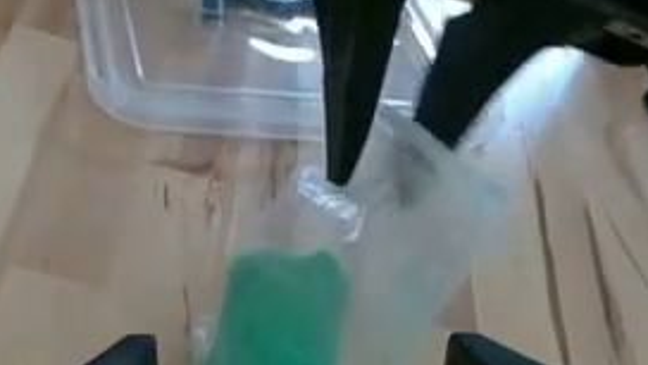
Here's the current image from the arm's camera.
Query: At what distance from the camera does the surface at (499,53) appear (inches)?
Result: ~10.3 in.
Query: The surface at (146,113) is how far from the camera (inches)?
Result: ~16.0 in.
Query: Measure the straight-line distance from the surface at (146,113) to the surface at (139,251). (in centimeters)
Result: ~9.5 cm.
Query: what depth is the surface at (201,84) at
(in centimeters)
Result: ~43.9 cm.
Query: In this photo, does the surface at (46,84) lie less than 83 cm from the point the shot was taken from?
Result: Yes.
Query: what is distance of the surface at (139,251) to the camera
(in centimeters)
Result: ~34.0 cm.
